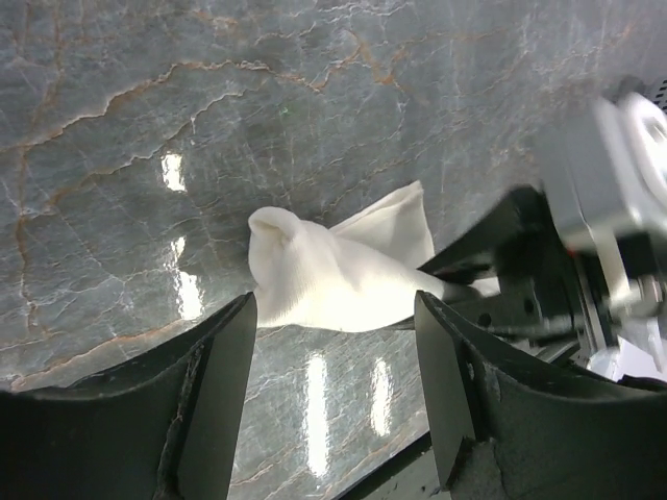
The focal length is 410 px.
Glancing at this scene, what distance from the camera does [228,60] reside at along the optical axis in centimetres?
17.4

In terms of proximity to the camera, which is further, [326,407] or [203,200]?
[326,407]

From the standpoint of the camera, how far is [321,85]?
20.7 centimetres

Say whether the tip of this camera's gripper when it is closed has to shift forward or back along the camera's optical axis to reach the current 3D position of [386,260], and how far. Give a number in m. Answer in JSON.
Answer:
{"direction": "forward", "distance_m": 0.060}

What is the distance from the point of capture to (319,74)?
0.20 meters

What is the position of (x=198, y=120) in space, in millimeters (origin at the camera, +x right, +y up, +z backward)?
(-60, 56, -173)

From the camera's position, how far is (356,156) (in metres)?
0.23

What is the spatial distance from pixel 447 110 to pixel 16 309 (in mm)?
257

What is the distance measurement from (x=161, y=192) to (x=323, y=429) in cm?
19.4

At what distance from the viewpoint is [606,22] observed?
388 millimetres

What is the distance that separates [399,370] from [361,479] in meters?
0.10

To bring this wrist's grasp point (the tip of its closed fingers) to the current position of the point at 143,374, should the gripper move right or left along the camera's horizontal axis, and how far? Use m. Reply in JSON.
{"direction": "left", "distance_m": 0.036}

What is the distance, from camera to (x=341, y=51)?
0.686ft

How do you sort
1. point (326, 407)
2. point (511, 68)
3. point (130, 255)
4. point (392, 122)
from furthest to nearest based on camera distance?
point (511, 68), point (326, 407), point (392, 122), point (130, 255)

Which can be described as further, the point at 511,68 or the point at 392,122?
the point at 511,68

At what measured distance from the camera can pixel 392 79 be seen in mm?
236

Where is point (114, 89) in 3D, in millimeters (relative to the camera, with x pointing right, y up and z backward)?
(-84, 61, -151)

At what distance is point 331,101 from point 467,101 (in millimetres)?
121

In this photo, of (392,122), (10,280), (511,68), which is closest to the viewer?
(10,280)

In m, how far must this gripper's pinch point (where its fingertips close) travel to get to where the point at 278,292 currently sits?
0.04

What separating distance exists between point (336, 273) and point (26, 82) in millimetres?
131

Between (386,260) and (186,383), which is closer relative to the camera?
(186,383)

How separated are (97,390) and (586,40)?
46.2 centimetres

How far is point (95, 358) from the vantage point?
0.17 meters

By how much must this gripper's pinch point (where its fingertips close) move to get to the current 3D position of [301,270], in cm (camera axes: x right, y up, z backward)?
(-1.5, 1.1, -2.6)

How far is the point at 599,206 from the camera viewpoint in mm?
117

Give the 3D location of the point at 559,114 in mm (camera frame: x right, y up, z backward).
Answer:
(204, 128, -376)
